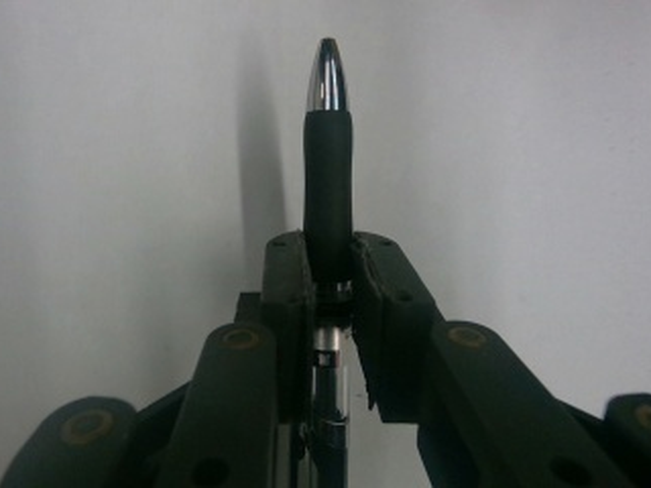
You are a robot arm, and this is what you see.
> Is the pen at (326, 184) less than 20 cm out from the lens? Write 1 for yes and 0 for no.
1
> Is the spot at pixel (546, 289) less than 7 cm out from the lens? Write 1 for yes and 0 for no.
0
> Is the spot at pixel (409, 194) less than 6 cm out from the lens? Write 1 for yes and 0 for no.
0
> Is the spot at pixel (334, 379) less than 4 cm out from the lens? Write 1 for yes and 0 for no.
0
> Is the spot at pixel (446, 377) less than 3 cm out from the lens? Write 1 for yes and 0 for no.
0
